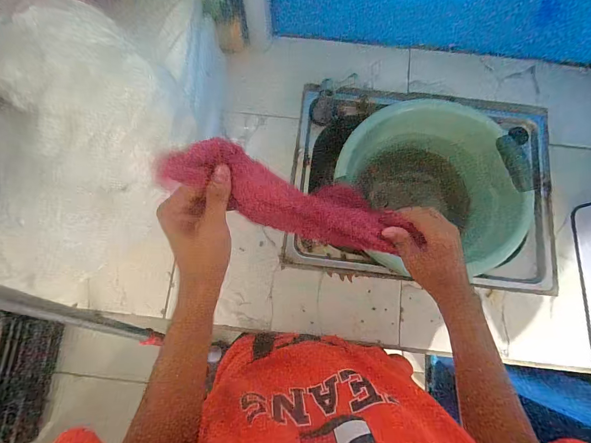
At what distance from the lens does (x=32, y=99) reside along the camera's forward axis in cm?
37.3

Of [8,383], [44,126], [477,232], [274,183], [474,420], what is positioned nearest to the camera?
[274,183]

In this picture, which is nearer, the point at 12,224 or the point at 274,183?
the point at 274,183

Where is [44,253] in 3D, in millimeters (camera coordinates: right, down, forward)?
(-363, 47, 449)

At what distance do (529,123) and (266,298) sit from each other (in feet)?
2.06

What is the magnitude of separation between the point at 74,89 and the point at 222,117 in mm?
276

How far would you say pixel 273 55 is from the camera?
65.4cm

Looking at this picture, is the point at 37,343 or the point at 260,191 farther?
the point at 37,343

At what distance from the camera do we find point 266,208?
0.984 feet

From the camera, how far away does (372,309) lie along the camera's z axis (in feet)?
1.80

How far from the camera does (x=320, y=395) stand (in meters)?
0.31

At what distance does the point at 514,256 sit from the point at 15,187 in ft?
2.58

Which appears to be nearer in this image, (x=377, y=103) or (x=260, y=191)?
(x=260, y=191)

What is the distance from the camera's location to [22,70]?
0.36m

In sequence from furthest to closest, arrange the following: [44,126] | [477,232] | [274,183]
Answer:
[477,232]
[44,126]
[274,183]

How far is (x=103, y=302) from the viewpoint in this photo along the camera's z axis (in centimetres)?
56.1

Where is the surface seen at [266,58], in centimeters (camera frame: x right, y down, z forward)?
(-6.0, -34.2, 65.4)

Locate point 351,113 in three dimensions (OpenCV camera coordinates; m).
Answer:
(0.115, -0.222, 0.641)

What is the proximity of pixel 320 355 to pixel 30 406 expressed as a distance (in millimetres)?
1488

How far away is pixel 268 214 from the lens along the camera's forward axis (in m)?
0.30

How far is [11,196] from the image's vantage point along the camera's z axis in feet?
1.31

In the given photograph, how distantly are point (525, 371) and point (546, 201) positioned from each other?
1.092 feet

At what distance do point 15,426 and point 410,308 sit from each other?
1540 mm
